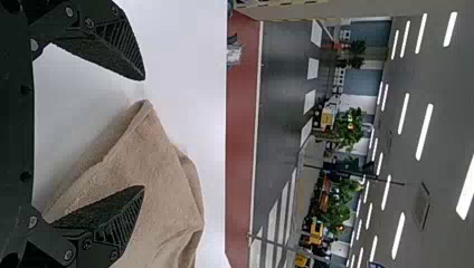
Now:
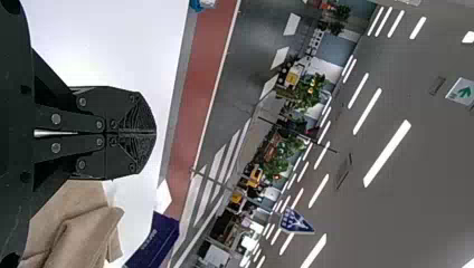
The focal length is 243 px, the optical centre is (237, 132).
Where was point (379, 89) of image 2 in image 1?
[430, 105]
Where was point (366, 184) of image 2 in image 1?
[462, 216]
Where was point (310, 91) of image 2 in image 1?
[350, 126]
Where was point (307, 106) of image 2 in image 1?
[352, 142]
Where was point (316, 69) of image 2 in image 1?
[349, 105]
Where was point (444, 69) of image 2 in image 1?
out of view
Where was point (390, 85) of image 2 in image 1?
[440, 98]
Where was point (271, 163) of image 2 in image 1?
[329, 213]
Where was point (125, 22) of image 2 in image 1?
[161, 35]
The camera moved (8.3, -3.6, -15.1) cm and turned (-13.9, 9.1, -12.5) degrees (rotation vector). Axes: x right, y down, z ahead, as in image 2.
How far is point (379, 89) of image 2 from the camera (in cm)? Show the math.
In image 1: (430, 105)
Lens distortion: small
Without the rotation = (430, 105) rotated by (13.9, -9.1, 12.5) degrees = (386, 86)
Shift in x = 386 - 379 = 7 px, too small to triangulate
Depth ≈ 581.4 cm
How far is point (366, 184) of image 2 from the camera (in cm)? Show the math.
In image 1: (462, 216)
Lens distortion: small
Without the rotation = (462, 216) rotated by (13.9, -9.1, 12.5) degrees = (375, 183)
Shift in x = 375 - 366 = 9 px, too small to triangulate
Depth ≈ 409.0 cm
